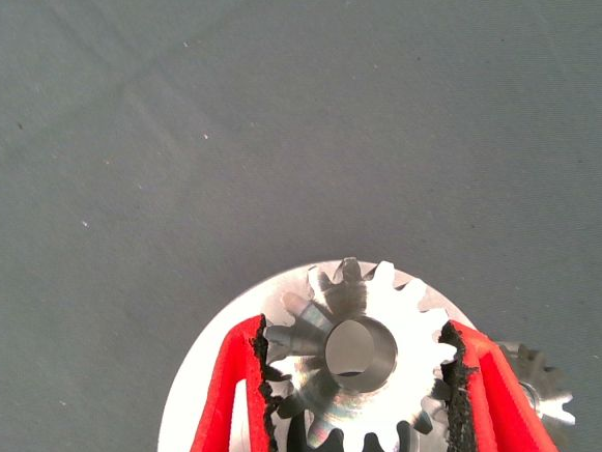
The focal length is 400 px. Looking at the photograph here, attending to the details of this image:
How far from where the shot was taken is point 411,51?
202 mm

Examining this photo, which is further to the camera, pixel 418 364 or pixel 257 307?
pixel 257 307

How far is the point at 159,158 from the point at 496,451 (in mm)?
149

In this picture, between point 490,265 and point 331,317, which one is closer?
point 331,317

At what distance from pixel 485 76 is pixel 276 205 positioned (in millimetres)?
132

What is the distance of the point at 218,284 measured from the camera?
0.156 m

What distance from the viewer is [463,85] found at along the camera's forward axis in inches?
7.94

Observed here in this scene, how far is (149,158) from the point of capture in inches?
6.46

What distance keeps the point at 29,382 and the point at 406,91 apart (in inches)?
7.65

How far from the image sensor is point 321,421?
0.265 feet

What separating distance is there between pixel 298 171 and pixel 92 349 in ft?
0.341

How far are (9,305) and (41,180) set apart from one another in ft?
0.153

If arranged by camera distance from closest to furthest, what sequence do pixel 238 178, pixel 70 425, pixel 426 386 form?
pixel 426 386
pixel 70 425
pixel 238 178

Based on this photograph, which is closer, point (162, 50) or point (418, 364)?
point (418, 364)

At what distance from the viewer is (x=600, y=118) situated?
0.212 metres

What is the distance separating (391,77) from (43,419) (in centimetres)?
19.8

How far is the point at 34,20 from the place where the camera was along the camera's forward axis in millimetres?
171

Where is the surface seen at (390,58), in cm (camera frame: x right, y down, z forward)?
(4.4, -8.2, 19.8)

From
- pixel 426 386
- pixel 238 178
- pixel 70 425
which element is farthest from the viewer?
pixel 238 178

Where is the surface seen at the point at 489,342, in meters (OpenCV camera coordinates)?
(0.039, 0.024, 0.081)

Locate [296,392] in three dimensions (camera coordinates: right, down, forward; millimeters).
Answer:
(-1, 34, 83)

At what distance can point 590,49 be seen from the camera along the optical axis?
22.5 cm

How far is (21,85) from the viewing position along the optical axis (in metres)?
0.163
